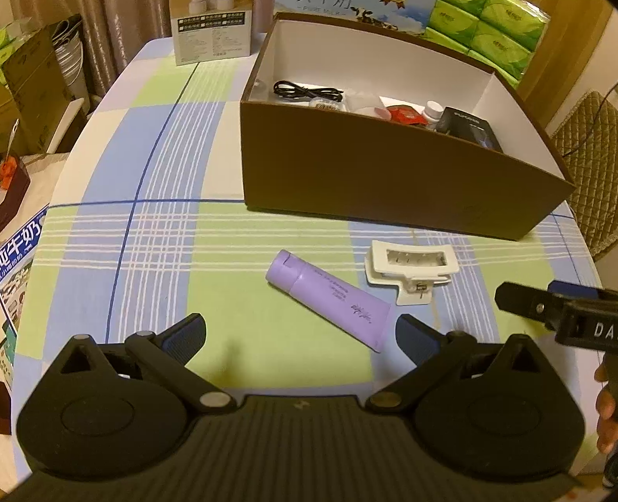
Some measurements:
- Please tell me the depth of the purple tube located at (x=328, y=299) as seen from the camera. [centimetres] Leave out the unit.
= 21.9
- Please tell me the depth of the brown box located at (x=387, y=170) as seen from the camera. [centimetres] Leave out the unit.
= 21.8
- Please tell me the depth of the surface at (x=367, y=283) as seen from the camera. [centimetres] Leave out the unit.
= 25.6
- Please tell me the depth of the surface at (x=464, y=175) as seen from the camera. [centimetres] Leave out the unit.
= 21.7
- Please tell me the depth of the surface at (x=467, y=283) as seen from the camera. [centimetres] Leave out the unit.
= 26.9
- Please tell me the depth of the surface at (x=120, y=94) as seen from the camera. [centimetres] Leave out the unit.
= 33.7
